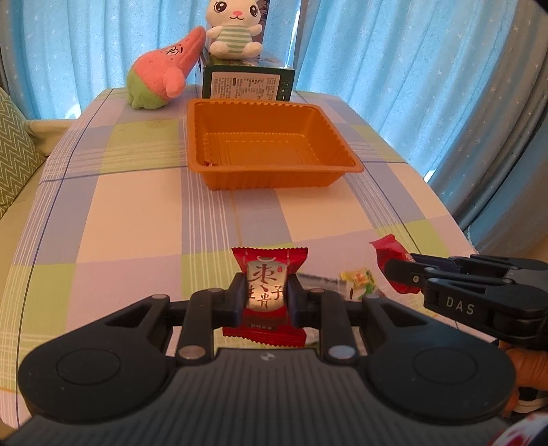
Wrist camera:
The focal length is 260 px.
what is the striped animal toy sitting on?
it's sitting on a dark box.
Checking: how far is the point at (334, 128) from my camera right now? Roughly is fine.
about 46 cm
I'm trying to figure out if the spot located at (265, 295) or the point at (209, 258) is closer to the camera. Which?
the spot located at (265, 295)
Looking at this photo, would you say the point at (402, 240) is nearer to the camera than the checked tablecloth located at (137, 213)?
no
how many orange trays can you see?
there's one orange tray.
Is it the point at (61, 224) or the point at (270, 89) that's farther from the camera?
the point at (270, 89)
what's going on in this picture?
a black gripper is holding a shiny red packet over a table with a checked cloth, with an orange tray and a couple of soft toys toward the back.
